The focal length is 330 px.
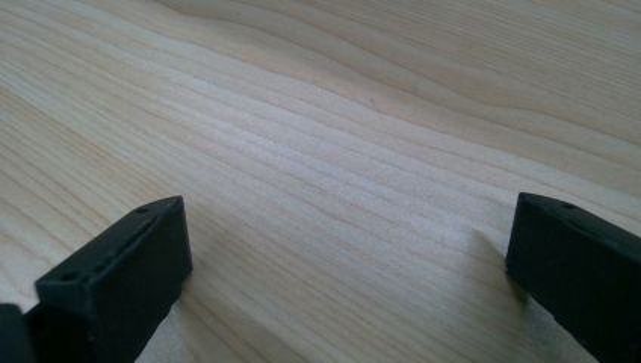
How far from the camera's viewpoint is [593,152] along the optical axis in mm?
115

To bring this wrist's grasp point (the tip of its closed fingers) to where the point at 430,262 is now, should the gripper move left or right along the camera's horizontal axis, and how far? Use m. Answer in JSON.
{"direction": "right", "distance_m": 0.024}

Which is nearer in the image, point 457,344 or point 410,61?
point 457,344

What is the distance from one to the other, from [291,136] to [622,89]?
0.425 ft

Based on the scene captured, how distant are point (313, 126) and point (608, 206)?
3.99 inches

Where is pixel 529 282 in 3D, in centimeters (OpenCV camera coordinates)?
(5.1, 2.4, 7.9)

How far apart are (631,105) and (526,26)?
2.02 inches

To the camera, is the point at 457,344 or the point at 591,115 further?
the point at 591,115

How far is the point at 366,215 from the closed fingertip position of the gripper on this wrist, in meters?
0.010

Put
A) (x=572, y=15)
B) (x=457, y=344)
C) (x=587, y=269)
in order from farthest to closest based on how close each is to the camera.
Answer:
(x=572, y=15), (x=457, y=344), (x=587, y=269)

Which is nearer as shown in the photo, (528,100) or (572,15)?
(528,100)

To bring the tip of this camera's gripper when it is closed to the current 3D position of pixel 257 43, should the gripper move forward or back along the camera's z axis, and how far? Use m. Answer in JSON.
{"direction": "forward", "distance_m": 0.027}

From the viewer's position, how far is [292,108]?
0.124 meters

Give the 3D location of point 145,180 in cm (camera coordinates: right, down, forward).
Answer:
(-5.9, 0.0, 11.1)

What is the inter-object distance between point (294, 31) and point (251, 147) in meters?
0.060

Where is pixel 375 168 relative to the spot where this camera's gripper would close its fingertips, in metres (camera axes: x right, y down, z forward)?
(0.010, -0.011, 0.000)

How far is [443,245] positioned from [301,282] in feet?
0.147

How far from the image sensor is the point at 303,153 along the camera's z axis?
0.115 metres

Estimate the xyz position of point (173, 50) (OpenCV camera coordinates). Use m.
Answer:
(-0.062, -0.055, 0.137)

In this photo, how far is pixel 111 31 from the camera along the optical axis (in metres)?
0.143

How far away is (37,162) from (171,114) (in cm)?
4.8

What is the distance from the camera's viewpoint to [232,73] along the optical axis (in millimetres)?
132

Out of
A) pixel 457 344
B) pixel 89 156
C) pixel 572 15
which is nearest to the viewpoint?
pixel 457 344

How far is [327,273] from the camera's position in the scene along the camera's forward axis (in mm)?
97

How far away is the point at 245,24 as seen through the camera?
14.4 cm

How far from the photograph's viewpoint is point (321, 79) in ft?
0.427

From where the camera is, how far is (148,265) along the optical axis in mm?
66
